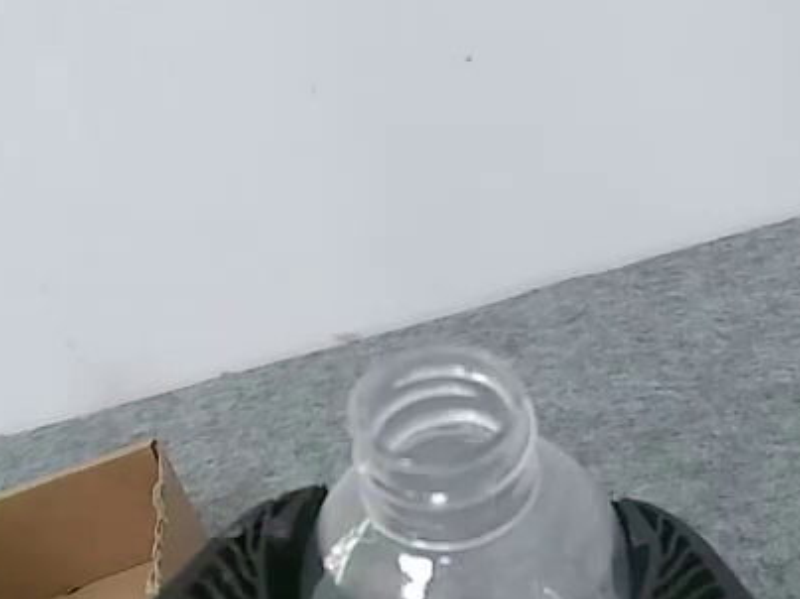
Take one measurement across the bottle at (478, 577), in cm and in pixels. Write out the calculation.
Actual size ≈ 3.9 cm
Opposite edges: (320, 577), (626, 577)
Apparent size = 626 − 320 = 306 px
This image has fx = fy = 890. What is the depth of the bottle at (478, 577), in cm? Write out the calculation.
Distance = focal length × actual size / apparent size = 890 × 3.9 / 306 = 11.3 cm
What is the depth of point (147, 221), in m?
0.45
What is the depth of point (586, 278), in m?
0.49
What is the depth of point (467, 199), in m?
0.47
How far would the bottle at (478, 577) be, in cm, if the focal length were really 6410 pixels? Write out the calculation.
Distance = focal length × actual size / apparent size = 6410 × 3.9 / 306 = 81.7 cm
